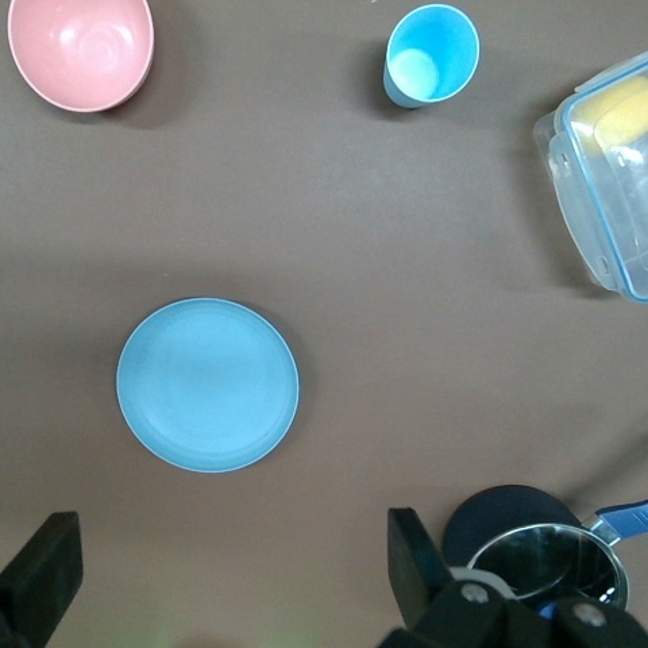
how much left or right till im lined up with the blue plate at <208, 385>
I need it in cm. Left: 5.5cm.
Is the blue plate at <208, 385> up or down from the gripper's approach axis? Down.
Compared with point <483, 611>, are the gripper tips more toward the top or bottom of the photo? Top.
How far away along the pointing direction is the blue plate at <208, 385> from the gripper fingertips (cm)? Approx. 42.0cm.
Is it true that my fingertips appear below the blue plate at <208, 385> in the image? Yes.
